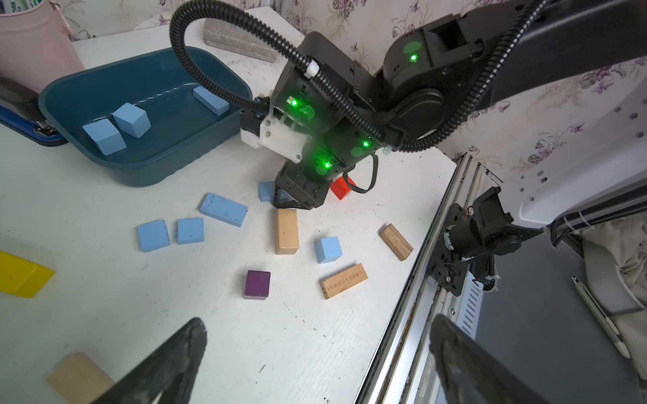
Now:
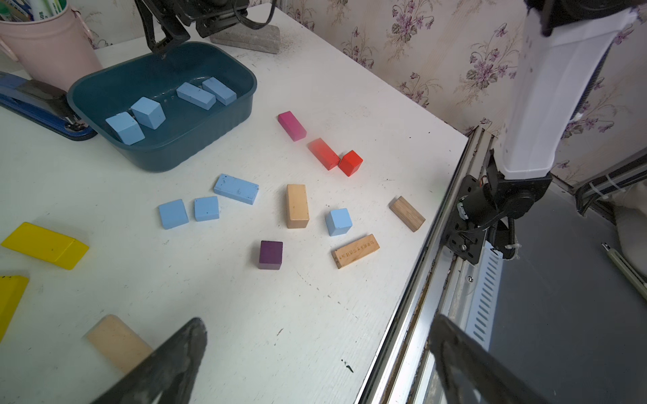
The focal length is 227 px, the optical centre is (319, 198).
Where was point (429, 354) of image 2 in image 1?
[410, 390]
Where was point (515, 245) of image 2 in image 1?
[495, 277]
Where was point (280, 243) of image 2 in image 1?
[268, 273]
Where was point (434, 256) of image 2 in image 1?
[419, 286]
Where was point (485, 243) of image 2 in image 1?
[468, 274]
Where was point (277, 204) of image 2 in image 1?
[266, 227]
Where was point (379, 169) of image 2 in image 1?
[371, 193]
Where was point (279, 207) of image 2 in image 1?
[268, 230]
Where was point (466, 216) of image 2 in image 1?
[452, 247]
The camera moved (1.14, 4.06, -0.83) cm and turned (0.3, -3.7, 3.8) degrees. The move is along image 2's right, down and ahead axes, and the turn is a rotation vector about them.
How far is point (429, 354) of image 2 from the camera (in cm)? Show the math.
Same point in image 1: (410, 390)
Lens distortion: small, but non-square pixels can throw off triangulation
Depth ≈ 31.4 cm
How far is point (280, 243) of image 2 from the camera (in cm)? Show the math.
Same point in image 1: (268, 273)
Lens distortion: small
Without the rotation = (268, 273) rotated by (-0.3, 3.7, -3.8) degrees = (288, 276)
Parallax in y = 276 − 243 = 33 px
Pixels from centre = 276 − 198 = 78 px
Depth = (focal length × move down − pixels from centre × move ahead) / parallax = (227 × 4.06 − 78 × (-0.83)) / 33 = (921.62 − (-64.74)) / 33 = 986.36 / 33 = 29.9 cm
